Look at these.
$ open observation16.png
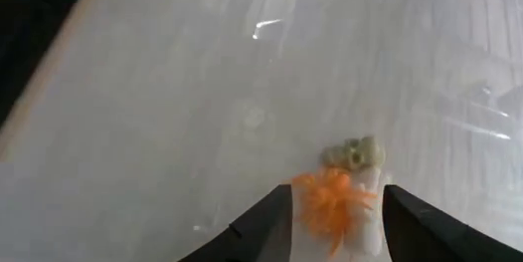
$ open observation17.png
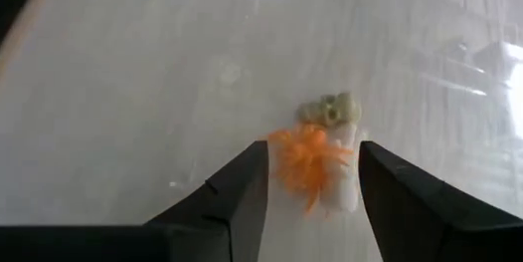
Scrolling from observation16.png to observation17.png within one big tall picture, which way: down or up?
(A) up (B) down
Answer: B
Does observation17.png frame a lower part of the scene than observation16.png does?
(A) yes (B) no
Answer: A
